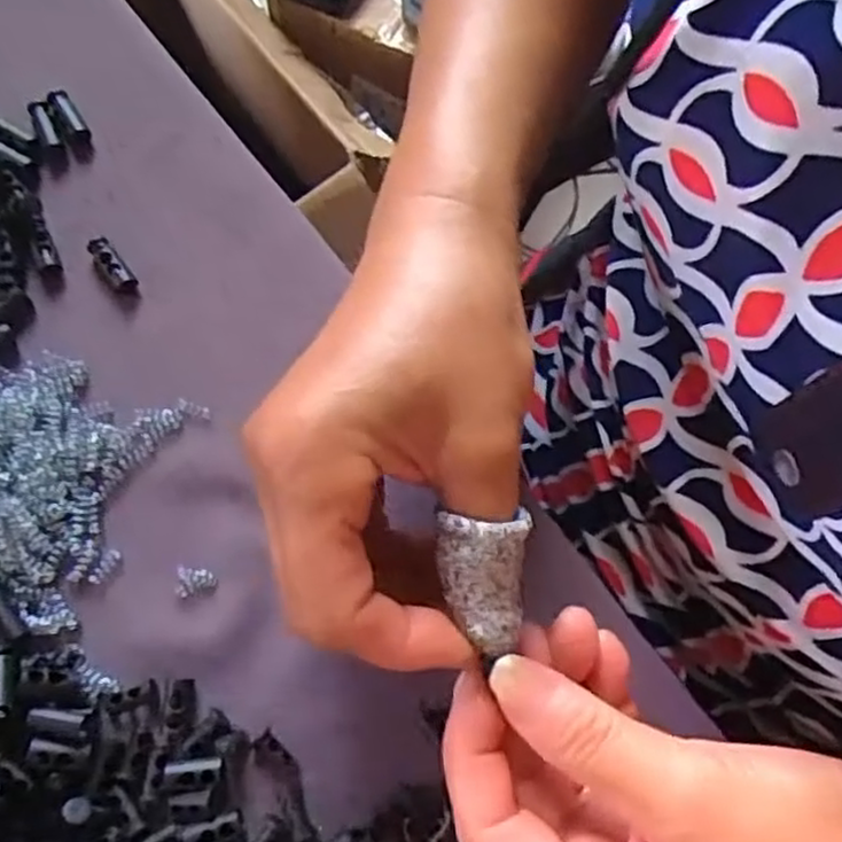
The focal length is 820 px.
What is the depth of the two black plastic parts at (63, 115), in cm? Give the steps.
Endpoints: (51, 91), (82, 144)
Real size ≈ 2.6 cm
Size in the image = √((82 − 51)² + (144 − 91)²) = 61 px
Distance = focal length × real size ÷ size in the image = 820 × 2.6 ÷ 61 = 35.0 cm
